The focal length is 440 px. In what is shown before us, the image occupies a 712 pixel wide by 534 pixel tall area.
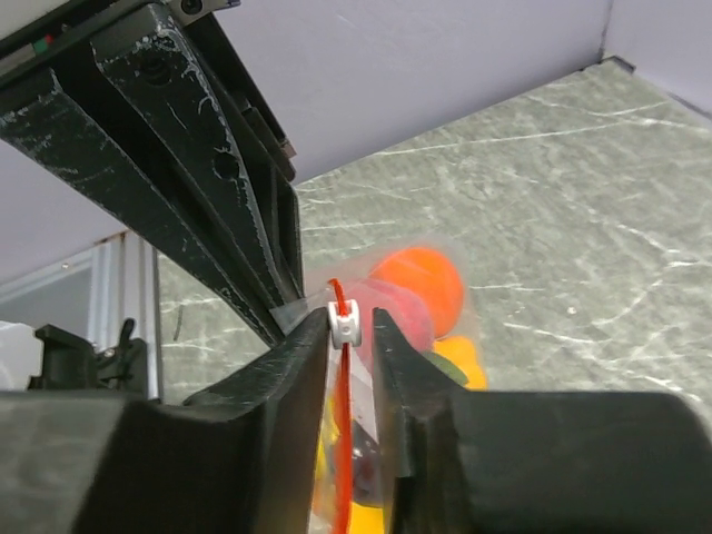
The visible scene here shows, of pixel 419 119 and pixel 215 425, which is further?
pixel 419 119

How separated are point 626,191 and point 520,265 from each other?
6.20 inches

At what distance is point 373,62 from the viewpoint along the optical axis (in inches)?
21.95

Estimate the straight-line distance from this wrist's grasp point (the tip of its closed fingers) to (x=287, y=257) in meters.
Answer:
0.051

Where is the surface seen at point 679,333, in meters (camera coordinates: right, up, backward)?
(0.289, -0.063, -0.397)

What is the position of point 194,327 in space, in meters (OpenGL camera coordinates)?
(-0.203, -0.075, -0.520)

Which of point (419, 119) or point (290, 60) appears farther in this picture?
point (419, 119)

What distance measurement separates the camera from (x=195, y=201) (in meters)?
0.144

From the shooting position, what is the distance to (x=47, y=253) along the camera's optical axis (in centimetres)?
62.3

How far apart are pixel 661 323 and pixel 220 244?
1.377ft

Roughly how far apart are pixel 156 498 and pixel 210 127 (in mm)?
113

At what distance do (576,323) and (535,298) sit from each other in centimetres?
4.5

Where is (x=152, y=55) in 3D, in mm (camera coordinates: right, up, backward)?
(-55, 55, -113)

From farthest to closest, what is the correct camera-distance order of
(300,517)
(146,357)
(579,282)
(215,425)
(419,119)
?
(419,119)
(146,357)
(579,282)
(300,517)
(215,425)

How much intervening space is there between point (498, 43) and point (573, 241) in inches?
12.05

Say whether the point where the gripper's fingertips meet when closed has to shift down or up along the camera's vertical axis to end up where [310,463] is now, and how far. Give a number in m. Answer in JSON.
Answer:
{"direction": "down", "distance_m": 0.032}

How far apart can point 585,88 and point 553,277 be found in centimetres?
32.0

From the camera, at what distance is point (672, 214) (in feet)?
1.532

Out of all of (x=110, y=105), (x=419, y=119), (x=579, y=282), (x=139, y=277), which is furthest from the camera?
(x=419, y=119)

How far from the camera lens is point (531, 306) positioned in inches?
17.45

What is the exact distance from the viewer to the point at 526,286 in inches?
17.97

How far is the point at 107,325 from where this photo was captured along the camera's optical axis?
21.44 inches

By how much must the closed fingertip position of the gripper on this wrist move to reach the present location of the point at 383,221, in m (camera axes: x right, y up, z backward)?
(0.028, 0.072, -0.399)

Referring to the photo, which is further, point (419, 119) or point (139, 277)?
point (419, 119)

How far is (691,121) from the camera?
53.2 centimetres

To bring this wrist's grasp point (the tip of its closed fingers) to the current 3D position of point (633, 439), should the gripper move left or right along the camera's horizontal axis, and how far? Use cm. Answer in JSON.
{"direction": "right", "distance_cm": 2.5}

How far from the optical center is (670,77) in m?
0.574
